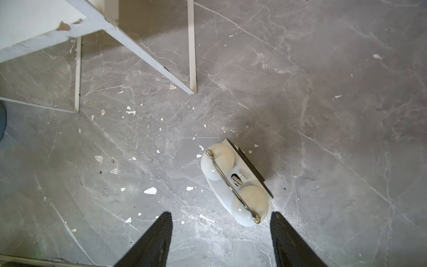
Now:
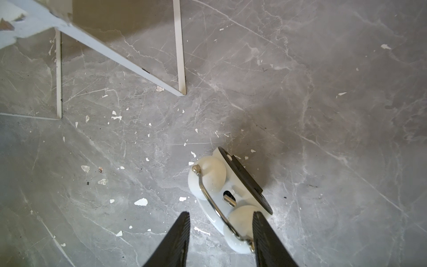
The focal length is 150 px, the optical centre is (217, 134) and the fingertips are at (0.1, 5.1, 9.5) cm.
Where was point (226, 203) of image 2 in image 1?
[234, 182]
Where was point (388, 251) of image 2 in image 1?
[377, 240]
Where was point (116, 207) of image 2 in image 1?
[127, 195]
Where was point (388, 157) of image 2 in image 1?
[378, 154]
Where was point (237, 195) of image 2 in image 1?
[243, 177]
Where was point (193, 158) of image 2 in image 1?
[201, 151]
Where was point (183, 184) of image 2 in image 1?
[191, 175]
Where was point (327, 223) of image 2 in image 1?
[323, 213]
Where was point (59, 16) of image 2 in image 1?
[110, 21]
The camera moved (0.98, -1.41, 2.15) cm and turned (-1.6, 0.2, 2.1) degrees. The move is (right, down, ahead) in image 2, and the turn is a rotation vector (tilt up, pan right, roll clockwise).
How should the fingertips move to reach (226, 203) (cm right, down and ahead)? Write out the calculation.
In image 1: (234, 182)
Lens distortion: small
Corrected for the turn = (234, 182) rotated by (1.6, -0.2, -2.1) degrees = (235, 177)
Parallax in y = 177 - 203 = -26 px
Pixels from centre = 177 - 134 = 43 px
Depth = (focal length * move down - pixels from centre * move ahead) / parallax = (150 * (-1.41) - 43 * 2.15) / (-26) = (-211.5 - 92.45) / (-26) = -303.95 / (-26) = 11.7 cm
Right of the camera ~ 0.6 cm
Down from the camera ~ 5.0 cm
Offset = (right, down, depth) - fingertips = (0.6, 5.0, 11.7) - (0.1, 5.1, 9.5) = (0.5, -0.1, 2.2) cm
If I closed now, would that point be between the fingertips? no
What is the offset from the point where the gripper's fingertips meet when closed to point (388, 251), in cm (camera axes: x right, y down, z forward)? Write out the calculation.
In image 1: (377, 240)
Lens distortion: small
Corrected for the turn = (377, 240) rotated by (1.6, -0.2, -2.1) degrees = (377, 228)
Parallax in y = 228 - 251 = -23 px
Pixels from centre = 228 - 134 = 94 px
Depth = (focal length * move down - pixels from centre * move ahead) / parallax = (150 * (-1.41) - 94 * 2.15) / (-23) = (-211.5 - 202.1) / (-23) = -413.6 / (-23) = 18.0 cm
Right of the camera ~ 20.5 cm
Down from the camera ~ 13.2 cm
Offset = (right, down, depth) - fingertips = (20.5, 13.2, 18.0) - (0.1, 5.1, 9.5) = (20.4, 8.1, 8.5) cm
If I closed now, would that point be between the fingertips? no
